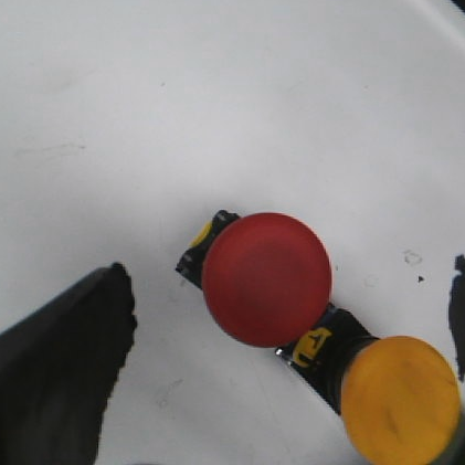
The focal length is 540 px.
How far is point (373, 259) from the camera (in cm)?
25.0
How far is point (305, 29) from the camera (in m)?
0.255
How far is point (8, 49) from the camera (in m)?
0.217
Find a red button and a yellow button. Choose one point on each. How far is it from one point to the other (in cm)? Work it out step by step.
Red button: pixel (266, 272), depth ≈ 15.9 cm
Yellow button: pixel (399, 404), depth ≈ 16.4 cm
Difference in the image plane ≈ 5.7 cm
Depth difference = 16.4 - 15.9 = 0.5 cm
Straight-line distance = √(difference in the image plane² + depth difference²) = √(5.7² + 0.5²) = 5.7 cm
